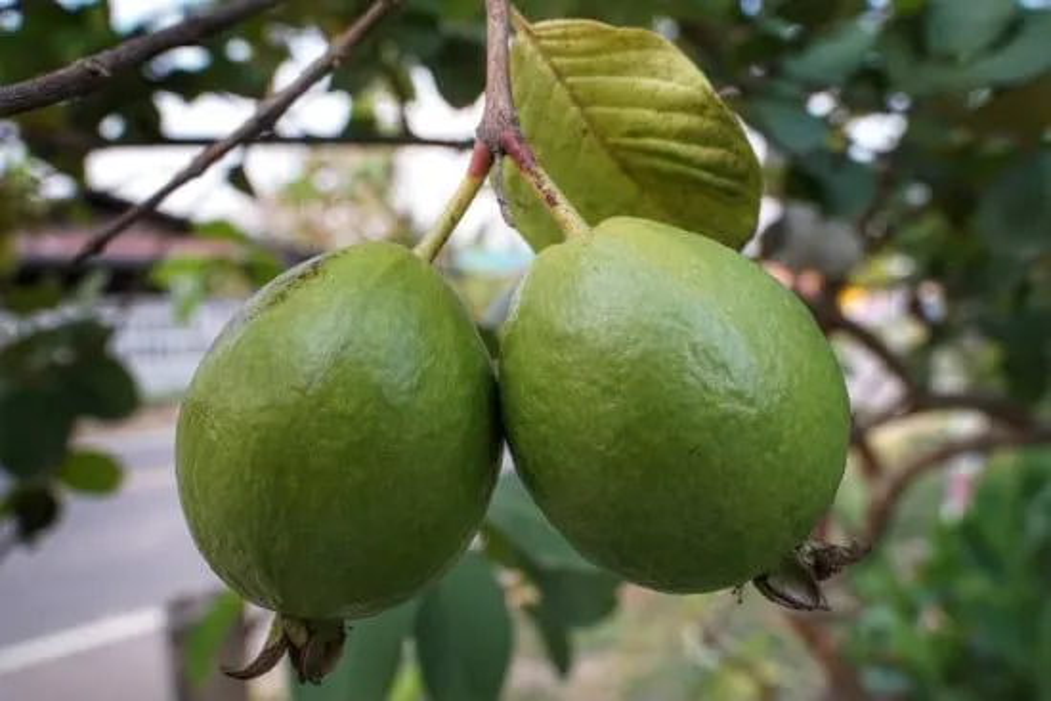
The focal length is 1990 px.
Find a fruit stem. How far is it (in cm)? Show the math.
Position in the image: (457, 203)
Edge pixels: (425, 258), (488, 149)
Size in pixels = √((488 - 425)² + (258 - 149)²) = 126 px
Real size ≈ 2.5 cm
Depth = focal length · real size / size in pixels = 1990 · 2.5 / 126 = 39.5 cm
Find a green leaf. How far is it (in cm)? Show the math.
Position in the image: (627, 134)
Edge pixels: (513, 62), (757, 214)
Size in pixels = √((757 - 513)² + (214 - 62)²) = 287 px
Real size ≈ 6.6 cm
Depth = focal length · real size / size in pixels = 1990 · 6.6 / 287 = 45.8 cm
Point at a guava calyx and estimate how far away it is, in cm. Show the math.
Position in the image: (807, 573)
Edge pixels: (738, 600), (868, 545)
Size in pixels = √((868 - 738)² + (600 - 545)²) = 141 px
Real size ≈ 2.7 cm
Depth = focal length · real size / size in pixels = 1990 · 2.7 / 141 = 38.1 cm
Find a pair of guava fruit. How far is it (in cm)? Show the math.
Position in the image: (578, 411)
Edge pixels: (176, 463), (841, 382)
Size in pixels = √((841 - 176)² + (463 - 382)²) = 670 px
Real size ≈ 12.6 cm
Depth = focal length · real size / size in pixels = 1990 · 12.6 / 670 = 37.4 cm
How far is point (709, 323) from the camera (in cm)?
37.5
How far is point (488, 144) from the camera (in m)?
0.398
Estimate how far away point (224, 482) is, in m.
0.372
